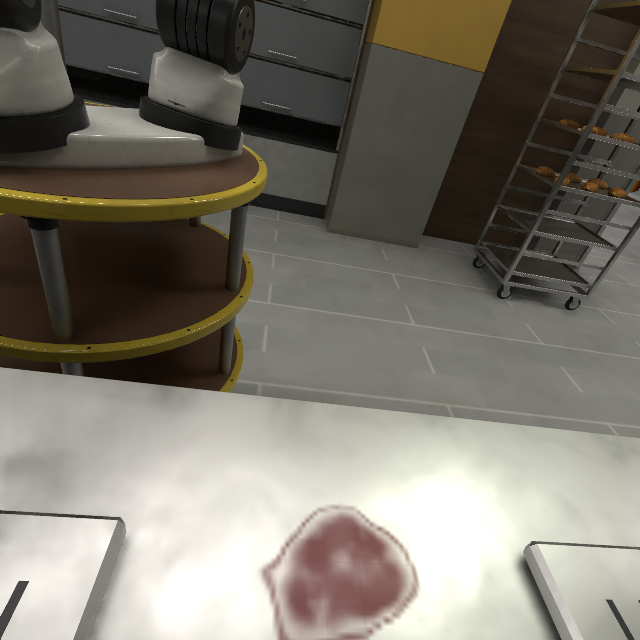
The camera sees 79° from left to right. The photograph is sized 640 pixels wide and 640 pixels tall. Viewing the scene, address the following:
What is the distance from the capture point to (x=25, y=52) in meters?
0.434

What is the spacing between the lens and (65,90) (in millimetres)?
488

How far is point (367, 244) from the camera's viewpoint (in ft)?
9.546

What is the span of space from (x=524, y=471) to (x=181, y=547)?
235 mm

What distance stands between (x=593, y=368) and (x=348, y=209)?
1824 mm

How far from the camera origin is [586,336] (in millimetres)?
2437

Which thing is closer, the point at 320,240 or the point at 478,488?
the point at 478,488

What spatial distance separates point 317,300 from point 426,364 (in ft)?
2.174

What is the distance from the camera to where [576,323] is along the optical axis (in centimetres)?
255.9

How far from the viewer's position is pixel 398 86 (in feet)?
7.907

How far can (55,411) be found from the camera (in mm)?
243

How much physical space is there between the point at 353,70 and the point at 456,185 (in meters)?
1.170

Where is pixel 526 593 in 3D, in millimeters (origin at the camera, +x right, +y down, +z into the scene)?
(113, 149, 213)

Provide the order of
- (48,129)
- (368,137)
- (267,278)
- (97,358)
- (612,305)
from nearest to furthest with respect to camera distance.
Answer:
1. (48,129)
2. (97,358)
3. (267,278)
4. (368,137)
5. (612,305)

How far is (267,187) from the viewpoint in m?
2.981

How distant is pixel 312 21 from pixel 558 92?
1.789 meters

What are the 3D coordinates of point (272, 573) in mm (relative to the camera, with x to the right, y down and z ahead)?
(-24, 127, 195)

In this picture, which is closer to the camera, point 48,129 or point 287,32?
point 48,129

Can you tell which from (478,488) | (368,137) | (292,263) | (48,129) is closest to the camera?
(478,488)

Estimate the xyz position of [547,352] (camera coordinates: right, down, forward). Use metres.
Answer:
(1.271, 0.182, 2.176)

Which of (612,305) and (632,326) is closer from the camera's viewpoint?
(632,326)

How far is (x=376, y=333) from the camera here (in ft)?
6.471

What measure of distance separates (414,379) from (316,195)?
1847 millimetres
